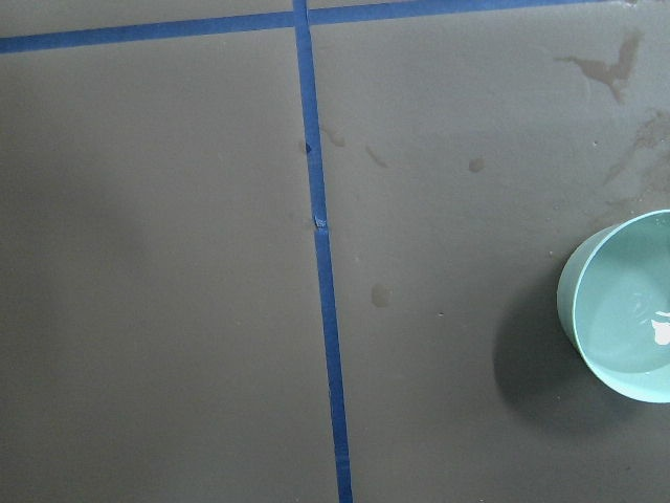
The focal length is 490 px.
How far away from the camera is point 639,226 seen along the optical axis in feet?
1.055

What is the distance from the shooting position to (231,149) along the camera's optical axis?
0.317 meters

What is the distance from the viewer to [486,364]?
0.336 m

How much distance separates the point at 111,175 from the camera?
317 millimetres

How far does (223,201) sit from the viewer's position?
32.0 centimetres

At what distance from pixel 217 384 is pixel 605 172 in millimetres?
298

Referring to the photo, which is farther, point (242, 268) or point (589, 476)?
point (589, 476)

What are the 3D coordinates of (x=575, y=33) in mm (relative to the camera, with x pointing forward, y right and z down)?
(316, 156, -144)

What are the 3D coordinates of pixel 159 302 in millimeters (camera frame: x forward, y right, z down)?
(325, -117, 32)

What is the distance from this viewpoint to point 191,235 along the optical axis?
12.67 inches

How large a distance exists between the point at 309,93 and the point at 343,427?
22.6 cm

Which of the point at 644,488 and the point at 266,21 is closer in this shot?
the point at 266,21

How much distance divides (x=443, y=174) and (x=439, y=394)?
0.151 metres

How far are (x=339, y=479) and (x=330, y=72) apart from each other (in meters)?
0.276

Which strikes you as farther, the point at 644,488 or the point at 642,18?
the point at 644,488

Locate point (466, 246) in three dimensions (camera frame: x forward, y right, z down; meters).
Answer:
(0.328, 0.088, -0.005)

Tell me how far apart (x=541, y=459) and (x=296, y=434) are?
17.4 cm

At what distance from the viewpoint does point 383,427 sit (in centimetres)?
33.8

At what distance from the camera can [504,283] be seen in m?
0.331

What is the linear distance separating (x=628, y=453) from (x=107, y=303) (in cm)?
37.7

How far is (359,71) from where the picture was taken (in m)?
0.315
